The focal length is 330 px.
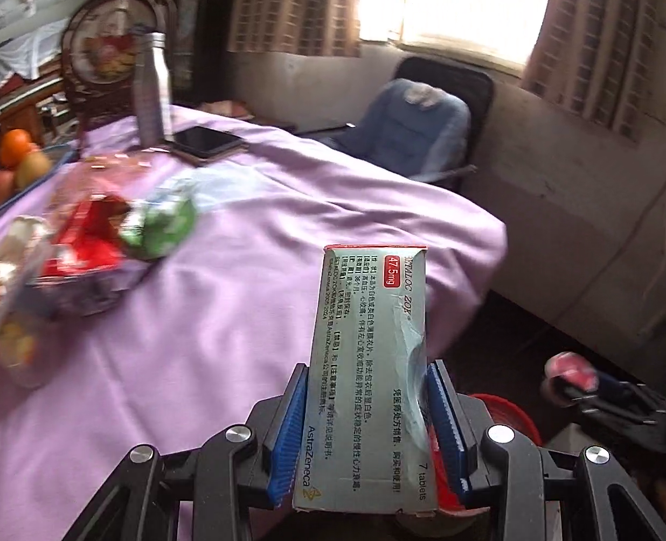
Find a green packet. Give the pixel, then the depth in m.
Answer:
(159, 223), 0.221 m

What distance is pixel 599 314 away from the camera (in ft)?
2.791

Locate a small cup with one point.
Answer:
(19, 347)

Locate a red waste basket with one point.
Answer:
(509, 417)

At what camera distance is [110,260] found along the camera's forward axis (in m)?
0.199

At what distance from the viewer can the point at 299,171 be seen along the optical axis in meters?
0.389

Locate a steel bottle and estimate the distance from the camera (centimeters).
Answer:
(152,93), 44.3 centimeters

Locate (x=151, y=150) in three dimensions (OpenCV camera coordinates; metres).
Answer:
(-0.318, -0.207, 0.483)

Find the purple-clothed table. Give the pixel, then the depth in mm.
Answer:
(197, 331), 197 mm

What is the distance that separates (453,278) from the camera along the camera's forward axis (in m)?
0.242

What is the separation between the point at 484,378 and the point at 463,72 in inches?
38.71

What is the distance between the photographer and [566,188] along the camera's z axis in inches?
31.50

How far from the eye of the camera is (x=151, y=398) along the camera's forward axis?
0.506 ft

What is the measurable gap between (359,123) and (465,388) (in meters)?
0.961

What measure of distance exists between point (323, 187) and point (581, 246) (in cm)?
92.2

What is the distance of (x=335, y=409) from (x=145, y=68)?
0.594 meters

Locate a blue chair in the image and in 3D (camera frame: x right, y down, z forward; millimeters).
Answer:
[417, 125], at (240, -432, 888)

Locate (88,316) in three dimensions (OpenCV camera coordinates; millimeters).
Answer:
(-193, 32, 205)

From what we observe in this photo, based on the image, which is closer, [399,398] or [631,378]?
[399,398]

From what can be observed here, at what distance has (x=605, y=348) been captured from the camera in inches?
34.11

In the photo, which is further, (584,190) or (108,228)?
(584,190)

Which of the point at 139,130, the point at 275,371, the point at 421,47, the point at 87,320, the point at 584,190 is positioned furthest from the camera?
the point at 421,47

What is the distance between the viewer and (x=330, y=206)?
0.321m
